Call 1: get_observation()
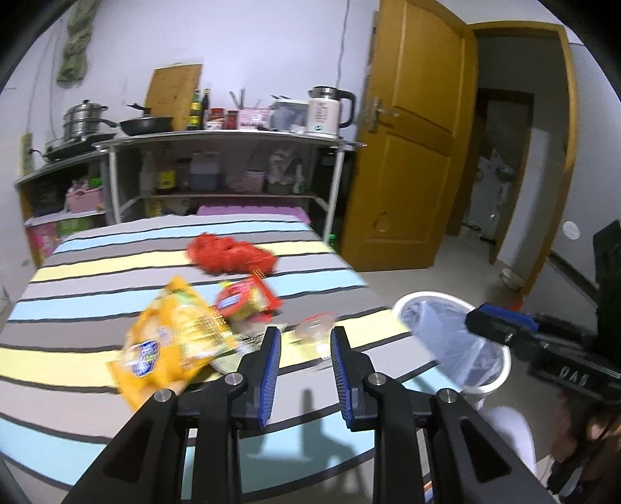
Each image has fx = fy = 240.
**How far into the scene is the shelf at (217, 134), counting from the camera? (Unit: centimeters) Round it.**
Its depth is about 79 centimeters.

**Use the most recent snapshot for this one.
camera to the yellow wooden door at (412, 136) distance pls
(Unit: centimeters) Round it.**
105 centimeters from the camera.

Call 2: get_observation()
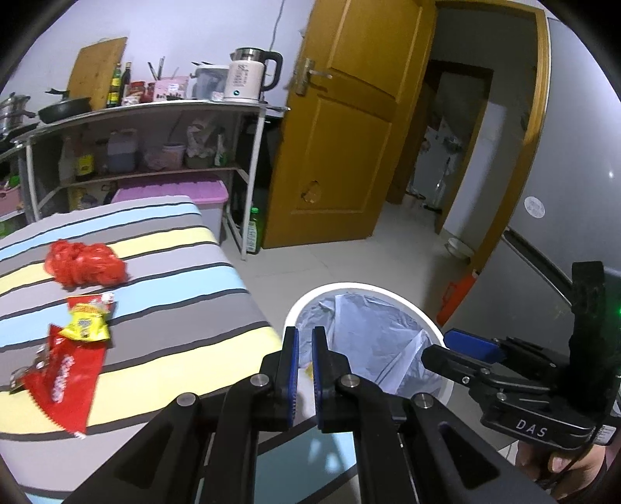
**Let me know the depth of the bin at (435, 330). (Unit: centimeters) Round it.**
Close to 33 centimeters.

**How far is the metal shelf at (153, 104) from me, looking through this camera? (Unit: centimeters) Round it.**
The metal shelf at (153, 104) sits about 53 centimeters away.

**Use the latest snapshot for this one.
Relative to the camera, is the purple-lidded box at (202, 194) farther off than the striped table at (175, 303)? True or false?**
true

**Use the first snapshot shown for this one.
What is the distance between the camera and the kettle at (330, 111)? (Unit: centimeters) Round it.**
Roughly 82 centimeters from the viewpoint.

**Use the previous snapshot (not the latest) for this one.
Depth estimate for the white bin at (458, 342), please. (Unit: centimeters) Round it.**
Roughly 42 centimeters from the viewpoint.

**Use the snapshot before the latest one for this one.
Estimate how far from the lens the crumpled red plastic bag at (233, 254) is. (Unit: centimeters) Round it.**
Its depth is about 31 centimeters.

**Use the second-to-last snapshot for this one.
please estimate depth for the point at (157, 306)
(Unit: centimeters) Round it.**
Maybe 20 centimeters.

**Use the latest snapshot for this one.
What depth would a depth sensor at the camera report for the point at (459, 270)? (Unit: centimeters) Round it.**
The point at (459, 270) sits about 173 centimeters away.

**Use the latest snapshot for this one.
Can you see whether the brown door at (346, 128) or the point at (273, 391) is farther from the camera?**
It would be the brown door at (346, 128).

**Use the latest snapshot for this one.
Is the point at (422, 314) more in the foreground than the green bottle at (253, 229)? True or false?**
true

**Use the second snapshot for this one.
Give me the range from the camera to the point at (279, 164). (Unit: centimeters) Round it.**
Approximately 100 centimeters.

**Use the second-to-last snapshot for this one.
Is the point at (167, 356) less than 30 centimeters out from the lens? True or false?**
true

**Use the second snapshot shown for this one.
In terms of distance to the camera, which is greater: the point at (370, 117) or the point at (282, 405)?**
The point at (370, 117) lies farther out.

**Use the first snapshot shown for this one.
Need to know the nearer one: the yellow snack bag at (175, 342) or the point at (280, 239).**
That would be the yellow snack bag at (175, 342).

